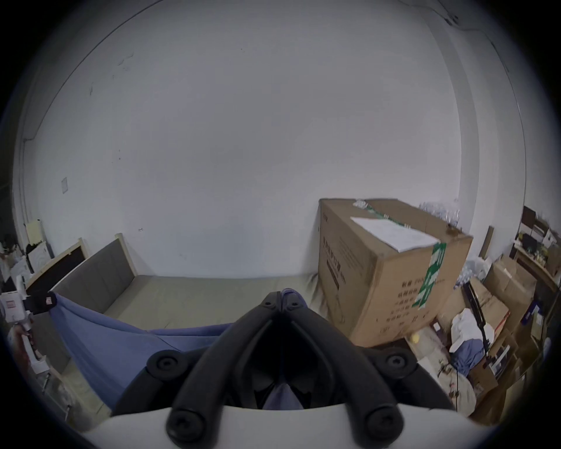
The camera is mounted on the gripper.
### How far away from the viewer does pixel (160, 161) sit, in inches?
Around 31.6 inches.

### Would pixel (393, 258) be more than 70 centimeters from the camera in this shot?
No.

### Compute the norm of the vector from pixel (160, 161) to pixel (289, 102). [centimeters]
Around 83.2 centimeters.

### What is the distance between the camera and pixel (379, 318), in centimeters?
Around 44.7 centimeters.

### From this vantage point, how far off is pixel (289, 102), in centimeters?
Around 73.6 centimeters.

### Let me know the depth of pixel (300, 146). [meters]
Around 0.829 meters.

